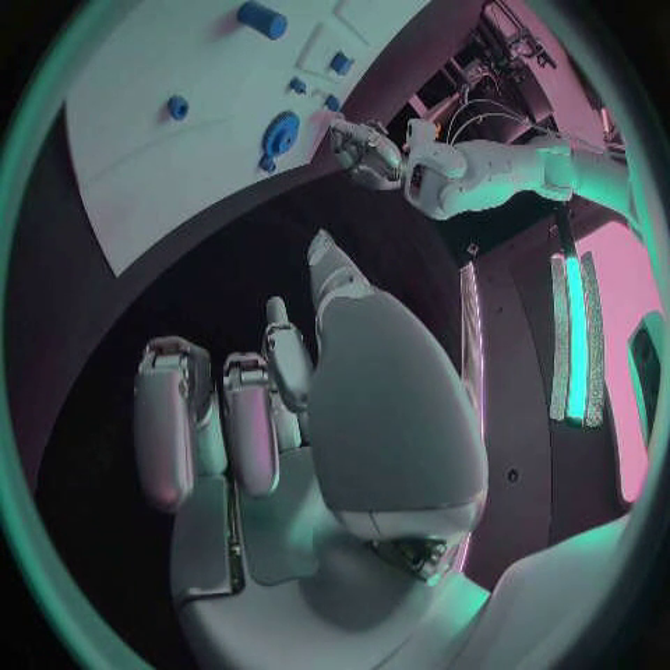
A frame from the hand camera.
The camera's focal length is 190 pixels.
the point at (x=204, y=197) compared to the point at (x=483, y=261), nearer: The point at (x=204, y=197)
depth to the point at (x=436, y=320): 4.5 ft
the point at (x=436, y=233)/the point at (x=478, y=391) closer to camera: The point at (x=478, y=391)
